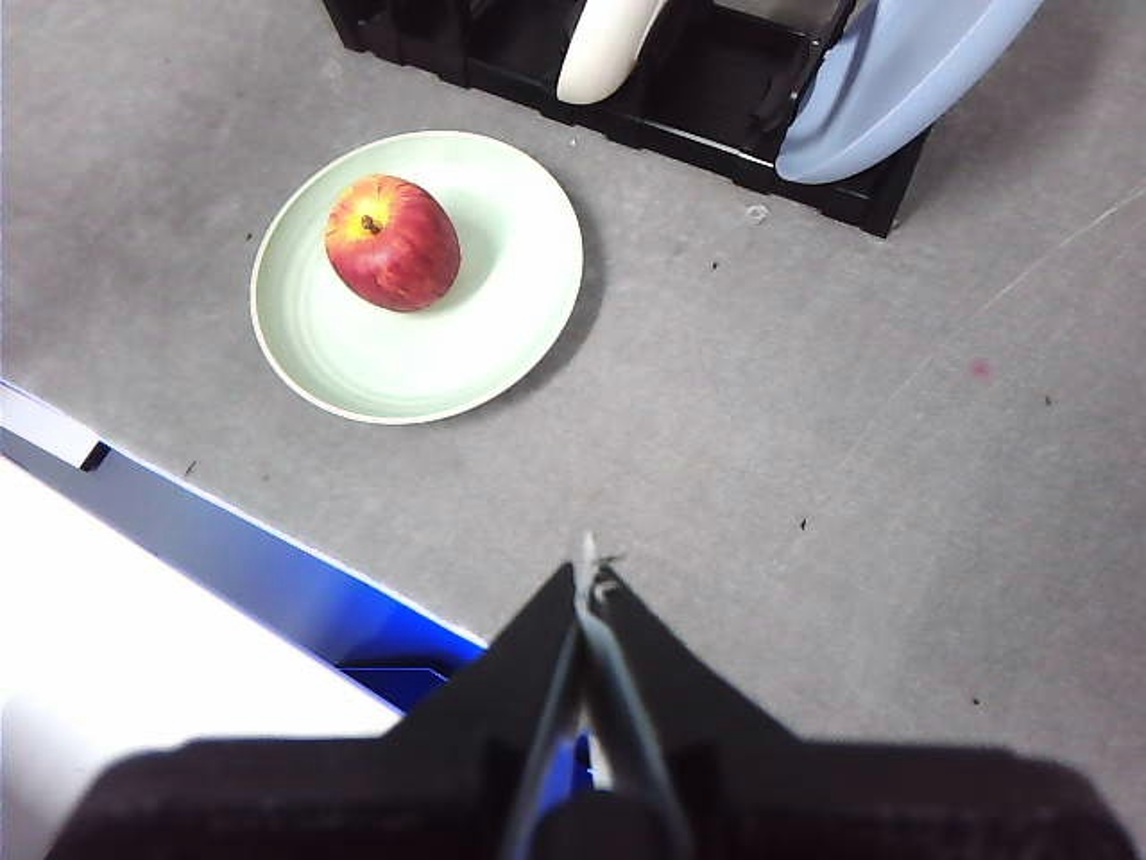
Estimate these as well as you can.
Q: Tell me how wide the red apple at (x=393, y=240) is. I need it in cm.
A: Roughly 7.7 centimeters.
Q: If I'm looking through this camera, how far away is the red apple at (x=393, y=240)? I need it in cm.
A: It's 43.4 centimeters away.
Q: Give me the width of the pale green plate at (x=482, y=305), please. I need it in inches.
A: I'd estimate 8.0 inches.
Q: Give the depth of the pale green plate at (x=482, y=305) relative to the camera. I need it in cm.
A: Roughly 49.1 centimeters.
